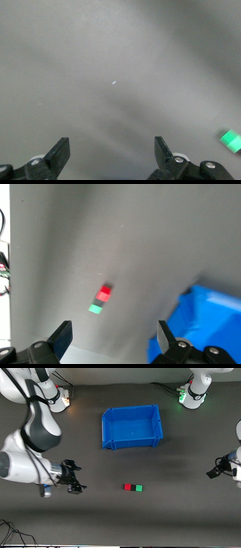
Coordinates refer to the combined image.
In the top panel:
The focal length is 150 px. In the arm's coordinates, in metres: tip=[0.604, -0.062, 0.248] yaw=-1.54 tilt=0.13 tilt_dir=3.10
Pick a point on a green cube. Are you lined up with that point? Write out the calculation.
Green cube: at (230, 140)
Spot straight below the gripper: (118, 94)
Gap right in the image ~ 0.332 m
Gap up in the image ~ -0.149 m
Image right, in the arm's axes = (cos(yaw), sin(yaw)) = (cos(-1.54), sin(-1.54)) = (0.031, -1.000)
Image up, in the arm's axes = (-sin(yaw), cos(yaw)) = (1.000, 0.031)
Move = gap right * image right + gap up * image up = 0.332 * (0.031, -1.000) + (-0.149) * (1.000, 0.031) = (-0.139, -0.337) m
Goal = tip + move = (0.604, -0.062) + (-0.139, -0.337) = (0.465, -0.399) m
Distance to move = sqrt((-0.139)**2 + (-0.337)**2) = 0.365 m
Lined up (within 0.02 m)? 0.365 >= 0.02, so no
